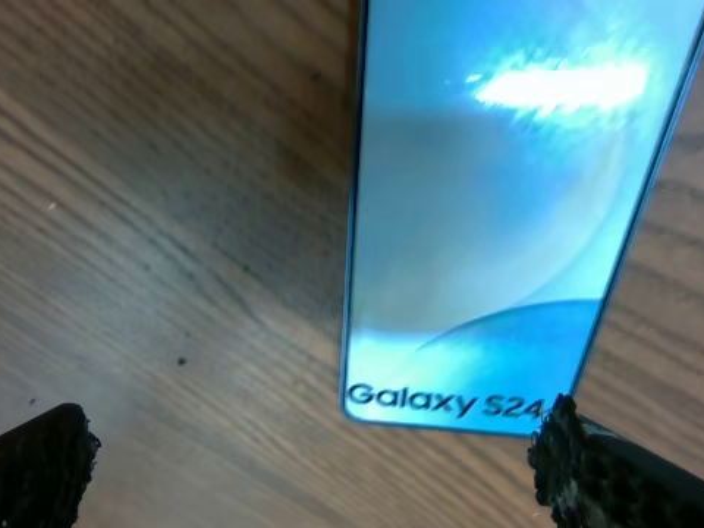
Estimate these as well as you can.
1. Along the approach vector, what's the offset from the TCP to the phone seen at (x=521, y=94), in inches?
1.9 inches
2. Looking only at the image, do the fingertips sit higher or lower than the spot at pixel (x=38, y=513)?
higher
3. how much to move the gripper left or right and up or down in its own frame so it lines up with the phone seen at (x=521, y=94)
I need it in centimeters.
right 4.8 centimeters, up 5.9 centimeters
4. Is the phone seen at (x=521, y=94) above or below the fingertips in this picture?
above
